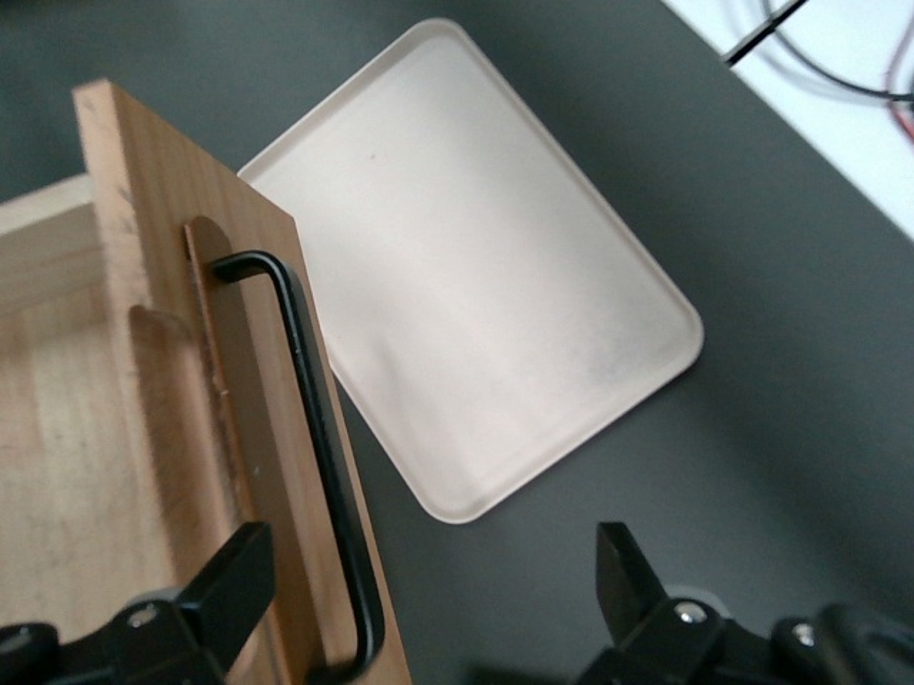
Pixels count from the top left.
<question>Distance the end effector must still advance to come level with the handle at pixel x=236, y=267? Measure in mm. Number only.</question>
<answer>56</answer>
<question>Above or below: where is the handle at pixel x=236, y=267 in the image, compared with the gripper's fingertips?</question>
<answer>above</answer>
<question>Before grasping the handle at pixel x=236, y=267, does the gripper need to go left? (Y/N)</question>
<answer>Y</answer>
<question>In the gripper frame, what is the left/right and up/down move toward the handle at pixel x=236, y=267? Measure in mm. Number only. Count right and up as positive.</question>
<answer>-74, 75</answer>
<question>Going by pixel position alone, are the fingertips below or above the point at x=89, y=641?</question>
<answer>above</answer>
